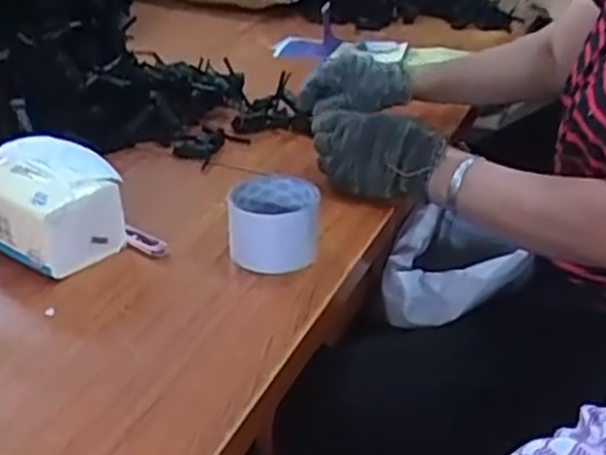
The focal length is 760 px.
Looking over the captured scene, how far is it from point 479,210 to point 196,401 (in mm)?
344

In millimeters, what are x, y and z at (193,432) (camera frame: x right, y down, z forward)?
(-76, 142, 521)

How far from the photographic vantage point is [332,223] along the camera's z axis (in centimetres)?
76.5

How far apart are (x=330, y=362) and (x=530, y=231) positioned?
227 millimetres

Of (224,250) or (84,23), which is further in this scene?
(84,23)

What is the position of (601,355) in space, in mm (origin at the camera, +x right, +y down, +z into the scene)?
(283, 122, 726)

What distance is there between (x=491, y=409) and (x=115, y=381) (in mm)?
384

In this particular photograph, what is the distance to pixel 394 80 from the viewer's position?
95.8cm

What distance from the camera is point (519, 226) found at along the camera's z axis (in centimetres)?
71.1

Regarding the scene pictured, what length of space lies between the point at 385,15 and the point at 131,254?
0.951 m

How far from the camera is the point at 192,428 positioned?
0.524 meters

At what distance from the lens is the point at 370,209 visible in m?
0.801

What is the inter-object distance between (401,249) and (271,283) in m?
0.223

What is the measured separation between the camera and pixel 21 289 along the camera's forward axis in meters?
0.672

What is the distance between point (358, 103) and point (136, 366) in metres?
0.494

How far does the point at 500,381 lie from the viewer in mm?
744

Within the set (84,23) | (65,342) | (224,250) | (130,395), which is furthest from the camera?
(84,23)

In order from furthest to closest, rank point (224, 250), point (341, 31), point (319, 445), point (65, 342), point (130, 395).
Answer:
point (341, 31)
point (319, 445)
point (224, 250)
point (65, 342)
point (130, 395)

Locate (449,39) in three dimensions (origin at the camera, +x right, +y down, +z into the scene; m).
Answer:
(0.252, -0.324, 1.321)

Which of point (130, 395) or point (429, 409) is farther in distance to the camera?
point (429, 409)

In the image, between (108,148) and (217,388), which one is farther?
(108,148)

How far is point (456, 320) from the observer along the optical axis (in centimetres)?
80.4

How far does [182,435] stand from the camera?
0.521 meters
